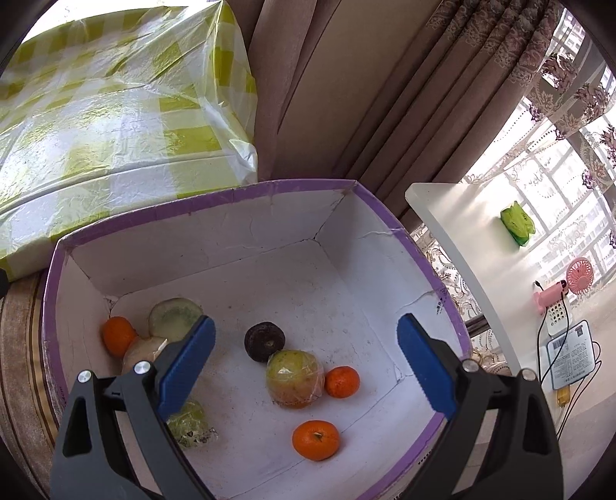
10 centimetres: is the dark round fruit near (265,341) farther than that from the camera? Yep.
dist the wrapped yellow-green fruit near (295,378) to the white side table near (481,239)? 38.6 centimetres.
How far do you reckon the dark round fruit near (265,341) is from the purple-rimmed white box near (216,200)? 13.6 centimetres.
